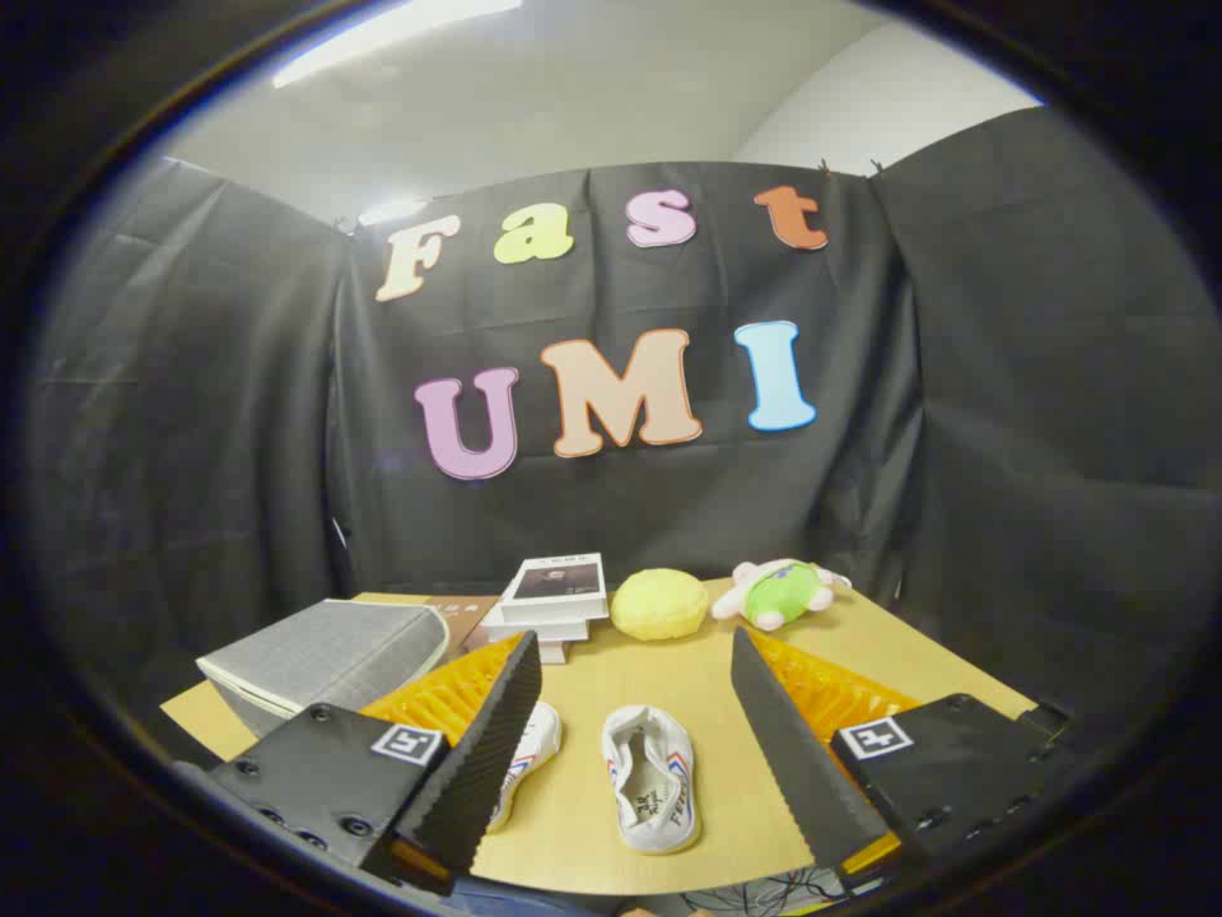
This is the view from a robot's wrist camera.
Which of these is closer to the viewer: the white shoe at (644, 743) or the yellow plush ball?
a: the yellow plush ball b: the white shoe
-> b
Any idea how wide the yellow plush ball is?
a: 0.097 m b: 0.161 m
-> b
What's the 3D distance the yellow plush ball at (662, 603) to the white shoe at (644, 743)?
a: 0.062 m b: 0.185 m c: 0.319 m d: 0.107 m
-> c
